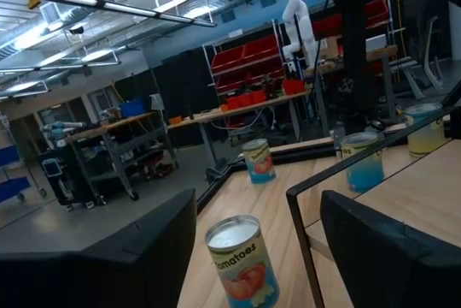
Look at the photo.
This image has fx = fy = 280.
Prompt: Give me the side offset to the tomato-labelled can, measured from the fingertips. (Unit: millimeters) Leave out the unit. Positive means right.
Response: -15

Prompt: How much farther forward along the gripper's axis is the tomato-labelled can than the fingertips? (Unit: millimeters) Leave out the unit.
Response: 149

